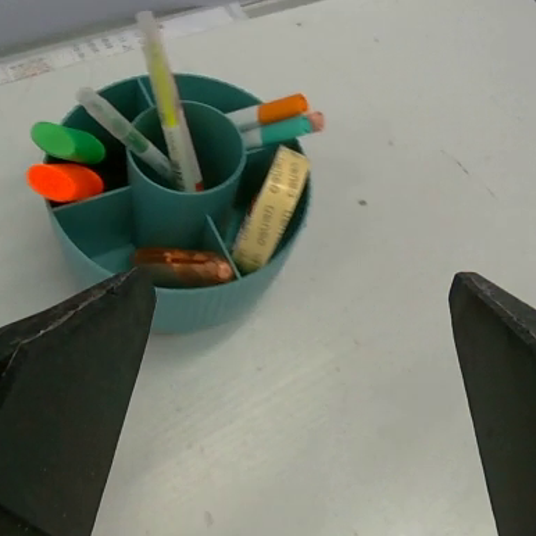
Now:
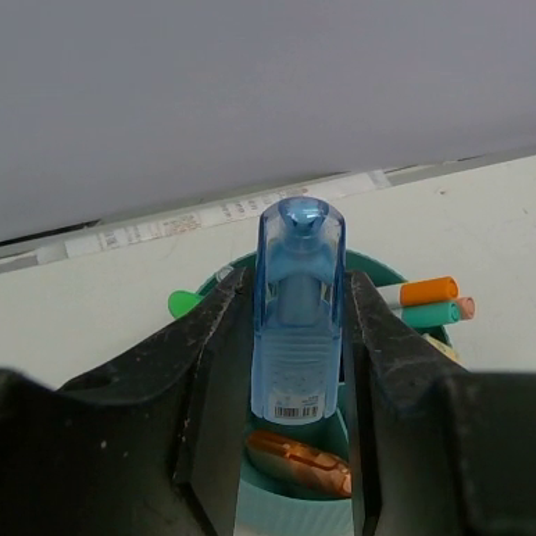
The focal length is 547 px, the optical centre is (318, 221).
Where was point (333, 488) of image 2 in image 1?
[211, 276]
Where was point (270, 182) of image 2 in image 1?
[122, 19]
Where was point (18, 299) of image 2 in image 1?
out of view
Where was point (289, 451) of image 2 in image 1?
[170, 257]
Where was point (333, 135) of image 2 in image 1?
out of view
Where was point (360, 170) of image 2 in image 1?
[215, 4]
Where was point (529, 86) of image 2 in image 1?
out of view
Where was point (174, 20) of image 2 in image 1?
out of view
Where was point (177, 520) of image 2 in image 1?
on the gripper
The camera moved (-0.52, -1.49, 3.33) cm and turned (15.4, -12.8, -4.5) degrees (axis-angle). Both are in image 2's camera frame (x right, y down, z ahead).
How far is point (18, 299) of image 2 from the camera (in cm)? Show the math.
Same point in image 1: out of view, so can't triangulate
Depth by eye ≈ 39.1 cm
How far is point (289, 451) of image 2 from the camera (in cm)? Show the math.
Same point in image 1: (170, 257)
Lens distortion: small
Corrected for the turn = (170, 257) rotated by (-15.4, 12.8, 4.5) degrees = (284, 400)
Shift in y = 400 - 451 = -51 px
Pixels from centre = 400 - 221 = 179 px
Depth = (focal length * move down - pixels from centre * move ahead) / shift = (547 * (-1.49) - 179 * 3.33) / (-51) = (-815.03 - 596.07) / (-51) = -1411.1 / (-51) = 27.7 cm
